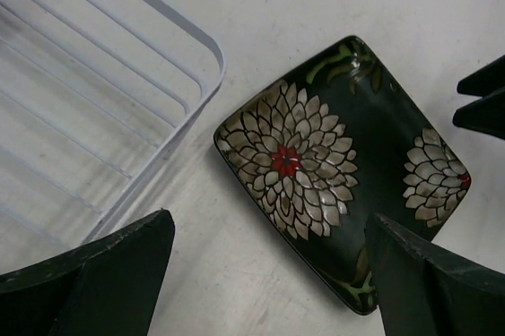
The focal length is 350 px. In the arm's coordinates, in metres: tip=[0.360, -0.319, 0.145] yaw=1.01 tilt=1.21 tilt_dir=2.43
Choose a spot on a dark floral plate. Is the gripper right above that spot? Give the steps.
Dark floral plate: pixel (332, 146)
Where the gripper would land: (211, 249)
Gap right in the picture ≈ 0.102 m
Gap up in the picture ≈ 0.095 m
Picture right, in the arm's axes = (cos(yaw), sin(yaw)) = (cos(1.01), sin(1.01)) = (0.532, 0.847)
Picture up, in the arm's axes = (-sin(yaw), cos(yaw)) = (-0.847, 0.532)
Move = gap right × picture right + gap up × picture up = 0.102 × (0.532, 0.847) + 0.095 × (-0.847, 0.532) = (-0.026, 0.137) m
Goal = tip + move = (0.360, -0.319) + (-0.026, 0.137) = (0.334, -0.182) m
Distance to move = √((-0.026)² + 0.137²) = 0.139 m
Lined up (within 0.02 m)? 0.139 ≥ 0.02, so no
